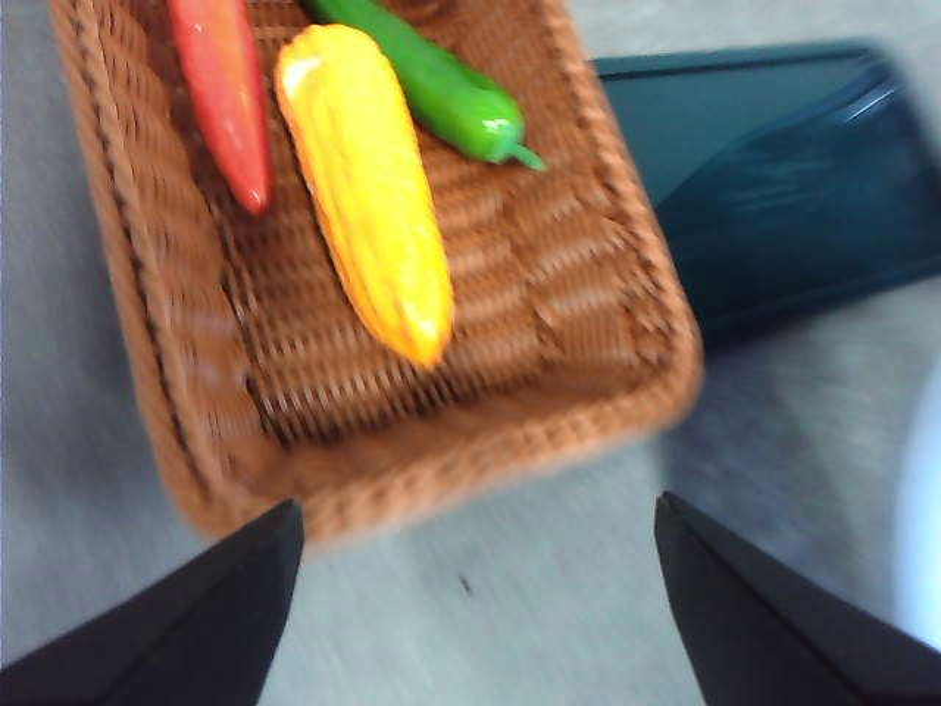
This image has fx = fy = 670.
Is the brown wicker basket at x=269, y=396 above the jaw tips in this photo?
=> Yes.
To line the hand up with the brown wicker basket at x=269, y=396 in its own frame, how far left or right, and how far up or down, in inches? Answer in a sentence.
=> The gripper should go 3.3 inches to the left and 1.4 inches down.
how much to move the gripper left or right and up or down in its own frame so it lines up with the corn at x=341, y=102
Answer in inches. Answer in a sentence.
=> The sideways and vertical offset from the gripper's axis to the corn at x=341, y=102 is 2.1 inches to the left and 2.8 inches up.
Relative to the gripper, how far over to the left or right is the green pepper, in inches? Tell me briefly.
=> 0.5 inches to the left, approximately.
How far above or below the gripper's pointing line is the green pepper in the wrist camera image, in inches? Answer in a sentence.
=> Moving 2.8 inches up aligns it.
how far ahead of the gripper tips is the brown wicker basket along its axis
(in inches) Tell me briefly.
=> 5.3 inches or so.
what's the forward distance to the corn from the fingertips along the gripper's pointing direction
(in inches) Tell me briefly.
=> Looks like 6.6 inches.
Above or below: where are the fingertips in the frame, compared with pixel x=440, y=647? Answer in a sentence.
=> The fingertips appear above pixel x=440, y=647 in the frame.
